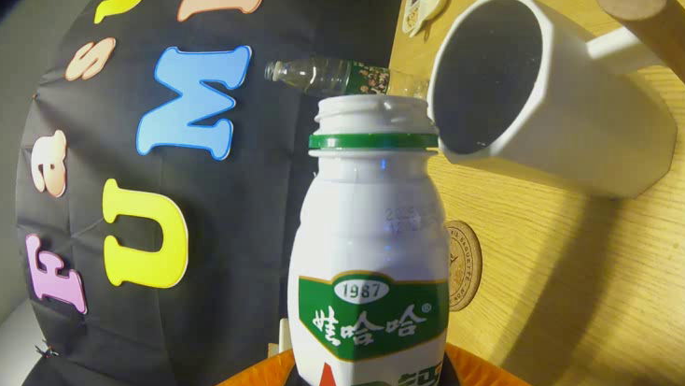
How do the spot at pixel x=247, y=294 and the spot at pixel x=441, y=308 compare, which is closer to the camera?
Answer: The spot at pixel x=441, y=308.
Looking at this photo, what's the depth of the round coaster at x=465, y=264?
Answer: 0.250 m.
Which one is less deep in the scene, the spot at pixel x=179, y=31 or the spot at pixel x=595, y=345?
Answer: The spot at pixel x=595, y=345.
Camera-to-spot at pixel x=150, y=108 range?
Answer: 0.644 m.
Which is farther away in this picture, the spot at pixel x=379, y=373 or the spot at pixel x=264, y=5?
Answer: The spot at pixel x=264, y=5.
